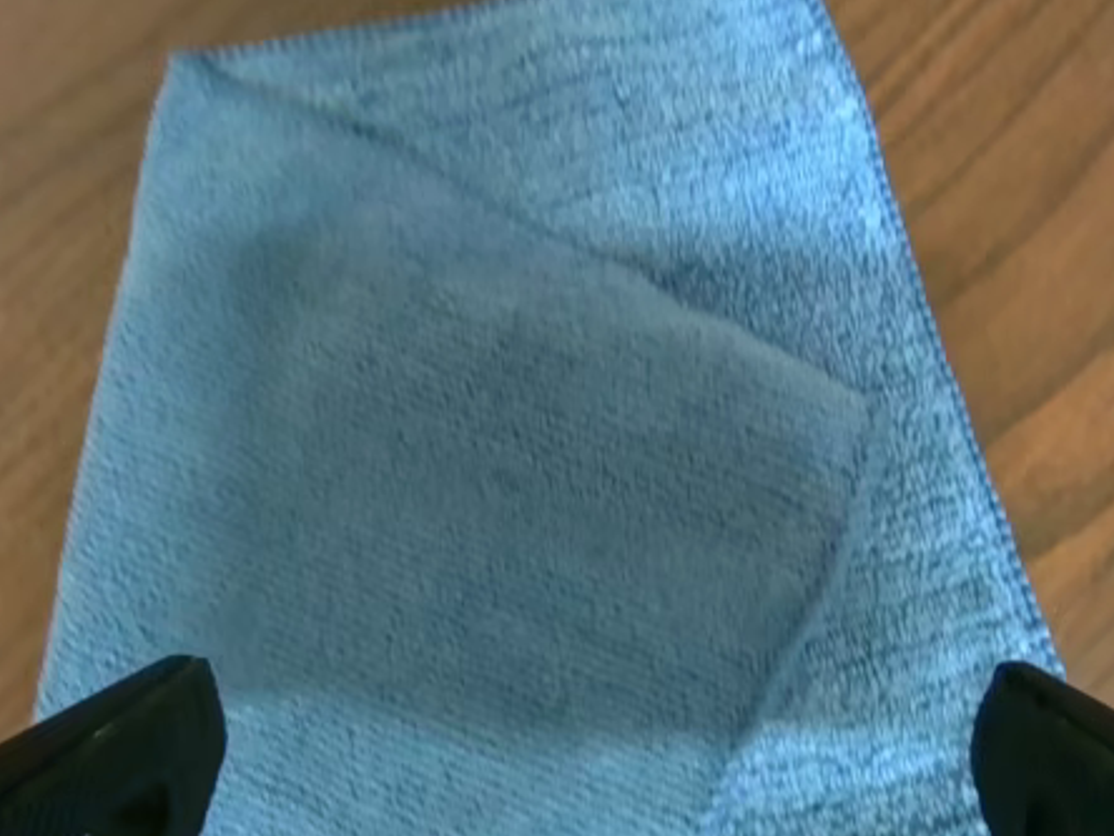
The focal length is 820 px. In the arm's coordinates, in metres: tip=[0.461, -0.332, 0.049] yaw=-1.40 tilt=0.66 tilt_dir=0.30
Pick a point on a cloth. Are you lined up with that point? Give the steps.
Cloth: pixel (538, 488)
Where the gripper would land if it went straight down: (614, 659)
Gap right in the image ≈ -0.014 m
Gap up in the image ≈ 0.031 m
Image right, in the arm's axes = (cos(yaw), sin(yaw)) = (cos(-1.40), sin(-1.40)) = (0.170, -0.985)
Image up, in the arm's axes = (-sin(yaw), cos(yaw)) = (0.985, 0.170)
Move = gap right × image right + gap up × image up = -0.014 × (0.170, -0.985) + 0.031 × (0.985, 0.170) = (0.028, 0.019) m
New position = tip + move = (0.461, -0.332) + (0.028, 0.019) = (0.489, -0.313) m
Length of the move = √(0.028² + 0.019²) = 0.034 m
Lined up (within 0.02 m)? 0.034 ≥ 0.02, so no
